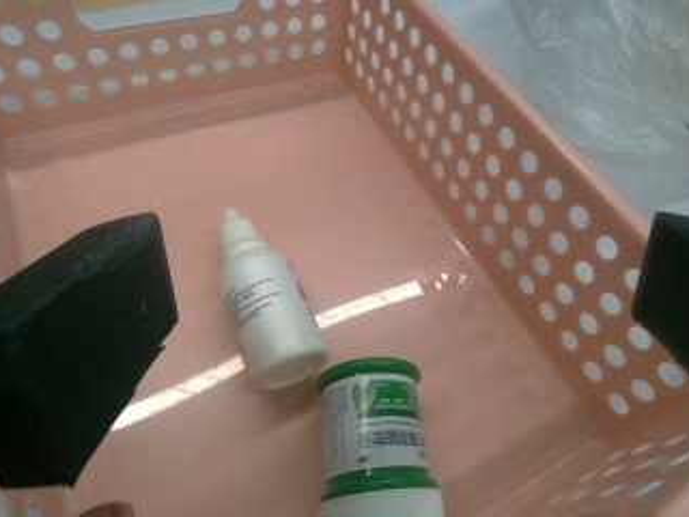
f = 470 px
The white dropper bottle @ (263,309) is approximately 3 cm in width.
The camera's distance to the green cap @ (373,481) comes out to 14 cm.
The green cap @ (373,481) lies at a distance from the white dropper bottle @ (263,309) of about 7 cm.
